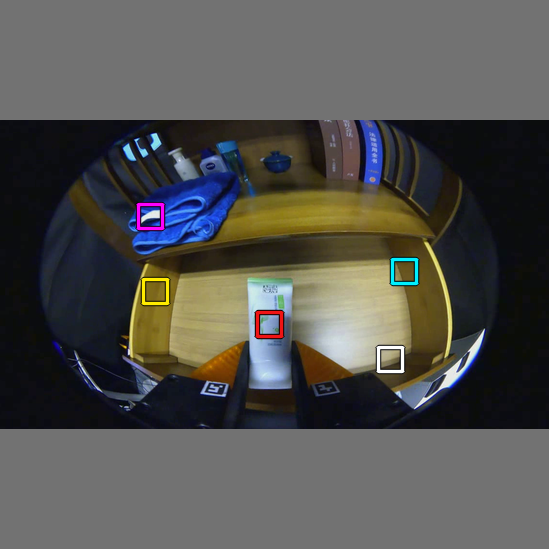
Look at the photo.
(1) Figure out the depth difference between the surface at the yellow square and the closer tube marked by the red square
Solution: About 127 mm further away.
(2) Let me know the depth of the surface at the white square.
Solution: The depth is 189 mm.
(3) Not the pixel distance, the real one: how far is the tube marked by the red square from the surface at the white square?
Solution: Close to 264 mm.
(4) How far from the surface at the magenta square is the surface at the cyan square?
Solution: Somewhere around 458 mm.
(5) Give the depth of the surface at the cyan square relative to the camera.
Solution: The camera is 229 mm from the surface at the cyan square.
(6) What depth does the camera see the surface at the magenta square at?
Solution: Its depth is about 172 mm.
